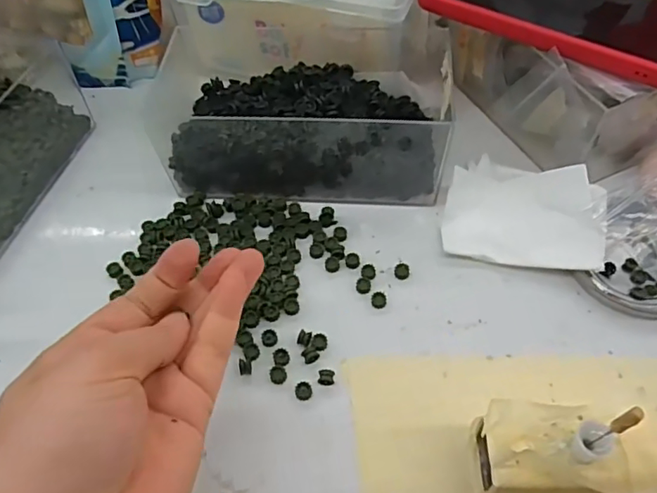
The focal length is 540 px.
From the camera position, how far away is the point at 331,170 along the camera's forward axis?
365 millimetres

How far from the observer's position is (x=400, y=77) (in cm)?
36.7

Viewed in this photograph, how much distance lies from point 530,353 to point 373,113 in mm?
174

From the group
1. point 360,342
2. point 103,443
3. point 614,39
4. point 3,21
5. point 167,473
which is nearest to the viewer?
point 103,443

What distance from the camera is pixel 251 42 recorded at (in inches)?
15.38

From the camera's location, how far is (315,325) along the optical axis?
11.73 inches

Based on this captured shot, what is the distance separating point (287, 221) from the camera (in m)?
0.34

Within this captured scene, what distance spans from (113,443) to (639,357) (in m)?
0.26

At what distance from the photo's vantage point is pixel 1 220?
33.6cm

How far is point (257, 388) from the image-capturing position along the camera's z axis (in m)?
0.28

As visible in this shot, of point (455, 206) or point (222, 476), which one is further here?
point (455, 206)

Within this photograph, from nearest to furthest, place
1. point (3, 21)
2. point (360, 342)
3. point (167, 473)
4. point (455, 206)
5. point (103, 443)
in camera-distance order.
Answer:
point (103, 443)
point (167, 473)
point (360, 342)
point (455, 206)
point (3, 21)

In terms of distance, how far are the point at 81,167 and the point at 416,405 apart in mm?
282

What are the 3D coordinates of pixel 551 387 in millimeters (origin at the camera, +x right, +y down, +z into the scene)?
(114, 72, 274)

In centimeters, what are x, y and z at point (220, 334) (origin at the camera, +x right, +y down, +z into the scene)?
(-4.6, 3.7, 22.6)

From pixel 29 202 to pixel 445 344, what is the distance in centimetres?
27.8

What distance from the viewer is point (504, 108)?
37.1 centimetres

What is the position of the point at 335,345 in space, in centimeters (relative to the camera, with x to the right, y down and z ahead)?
(0.4, 5.4, 29.2)

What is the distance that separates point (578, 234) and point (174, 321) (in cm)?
22.6

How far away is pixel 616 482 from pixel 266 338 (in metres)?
0.17

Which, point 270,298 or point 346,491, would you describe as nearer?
point 346,491

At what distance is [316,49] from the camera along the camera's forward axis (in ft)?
1.22

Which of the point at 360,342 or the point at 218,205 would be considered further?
the point at 218,205
